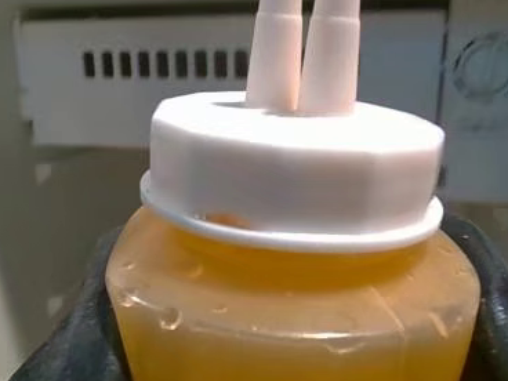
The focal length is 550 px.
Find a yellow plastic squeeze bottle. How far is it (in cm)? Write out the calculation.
Position in the image: (294, 298)
Opposite edges: (108, 283), (439, 222)
Apparent size = sqrt((439 - 108)^2 + (283 - 222)^2) = 337 px
True size ≈ 3.9 cm
Depth = focal length * true size / apparent size = 550 * 3.9 / 337 = 6.4 cm
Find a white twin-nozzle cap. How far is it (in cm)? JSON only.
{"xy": [291, 164], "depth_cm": 5.6}
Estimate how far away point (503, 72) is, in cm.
31.1
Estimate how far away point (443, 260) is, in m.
0.068
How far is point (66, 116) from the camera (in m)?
0.430
